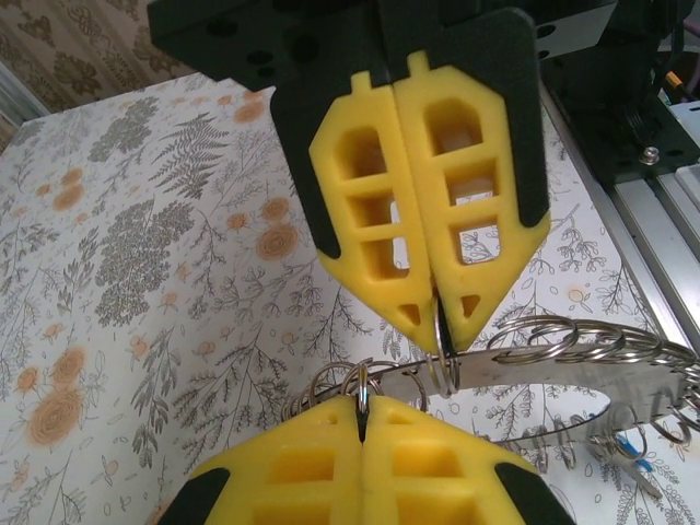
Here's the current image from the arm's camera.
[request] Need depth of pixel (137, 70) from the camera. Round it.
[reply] It's about 66 cm away.
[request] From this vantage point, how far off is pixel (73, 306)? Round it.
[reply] It's 39 cm away.
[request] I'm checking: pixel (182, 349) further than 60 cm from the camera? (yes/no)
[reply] No
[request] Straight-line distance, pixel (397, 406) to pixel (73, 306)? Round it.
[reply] Estimated: 41 cm.
